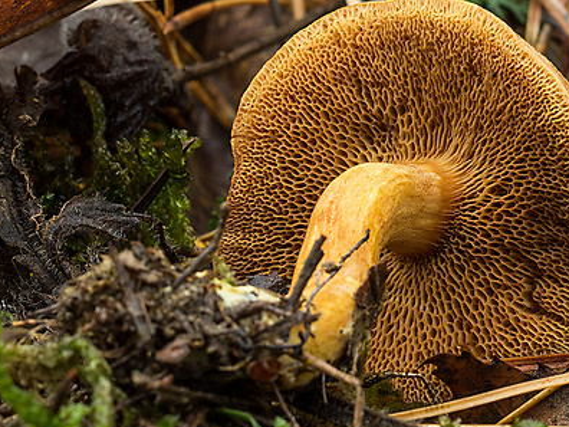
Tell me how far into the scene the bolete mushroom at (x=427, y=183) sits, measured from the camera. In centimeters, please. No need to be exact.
13 cm

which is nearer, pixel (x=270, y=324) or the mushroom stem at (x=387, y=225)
pixel (x=270, y=324)

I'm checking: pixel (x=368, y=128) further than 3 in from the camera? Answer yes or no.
yes

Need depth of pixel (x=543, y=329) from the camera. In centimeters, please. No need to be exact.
14 cm

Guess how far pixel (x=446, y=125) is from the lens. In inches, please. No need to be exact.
5 in

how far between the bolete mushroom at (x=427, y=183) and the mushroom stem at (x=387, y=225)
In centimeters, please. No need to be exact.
1 cm

